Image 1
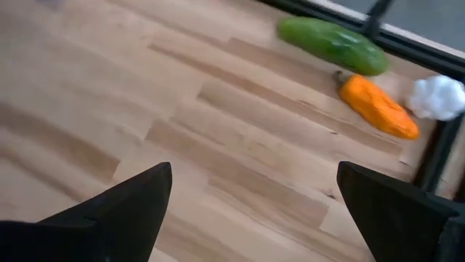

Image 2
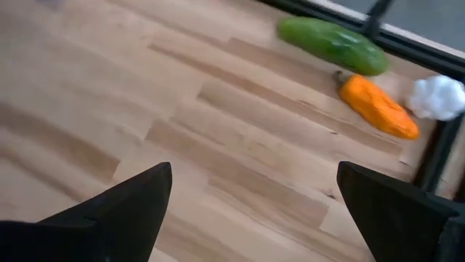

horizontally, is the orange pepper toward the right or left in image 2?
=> Right.
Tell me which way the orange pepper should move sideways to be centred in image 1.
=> Left.
